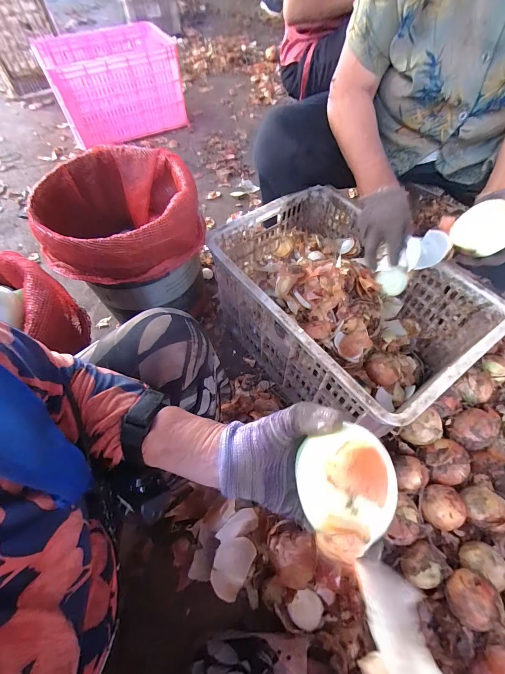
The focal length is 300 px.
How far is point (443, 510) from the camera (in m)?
0.55
